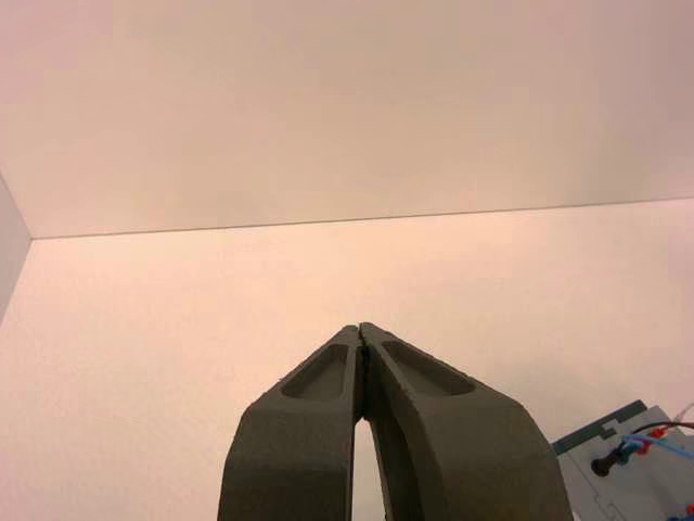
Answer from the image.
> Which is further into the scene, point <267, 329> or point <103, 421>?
point <267, 329>
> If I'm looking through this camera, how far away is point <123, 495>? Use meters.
0.418
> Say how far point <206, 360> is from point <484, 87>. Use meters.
0.461
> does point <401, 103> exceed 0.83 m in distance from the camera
No.
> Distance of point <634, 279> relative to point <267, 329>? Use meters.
0.504
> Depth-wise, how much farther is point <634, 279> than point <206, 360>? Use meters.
0.142
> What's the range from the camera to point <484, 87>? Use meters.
0.579
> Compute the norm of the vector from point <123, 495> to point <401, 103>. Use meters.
0.513
